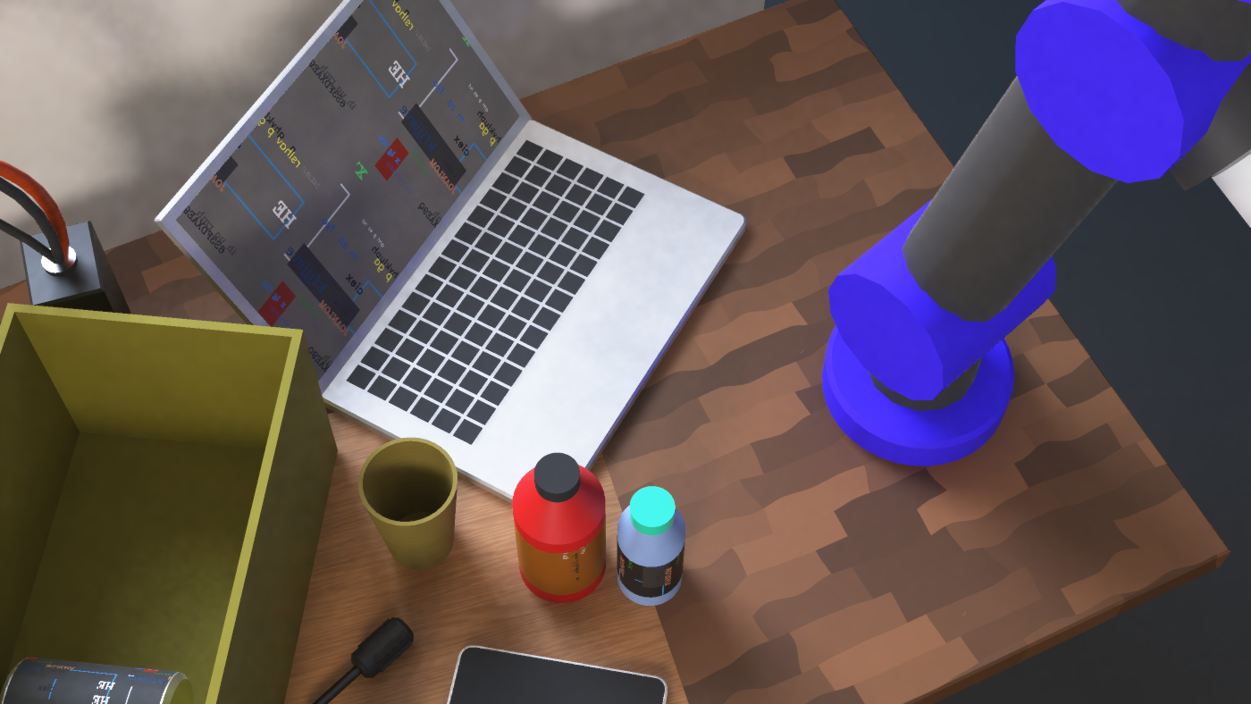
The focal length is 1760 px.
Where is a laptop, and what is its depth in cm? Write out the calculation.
Location: (447, 245)
Edges: (253, 104), (641, 390)
Apparent size = √((641 - 253)² + (390 - 104)²) = 482 px
Real size ≈ 35.3 cm
Depth = focal length × real size / apparent size = 1760 × 35.3 / 482 = 128.9 cm
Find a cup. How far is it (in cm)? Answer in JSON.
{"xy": [410, 496], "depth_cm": 126.3}
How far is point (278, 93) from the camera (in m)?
1.278
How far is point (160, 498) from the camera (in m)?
1.287
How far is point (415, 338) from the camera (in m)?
1.347
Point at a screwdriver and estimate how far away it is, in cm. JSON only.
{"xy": [373, 655], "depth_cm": 120.4}
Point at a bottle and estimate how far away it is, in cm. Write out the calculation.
Location: (650, 548)
Edges: (617, 545), (684, 545)
Apparent size = 684 - 617 = 67 px
Real size ≈ 4.4 cm
Depth = focal length × real size / apparent size = 1760 × 4.4 / 67 = 115.6 cm
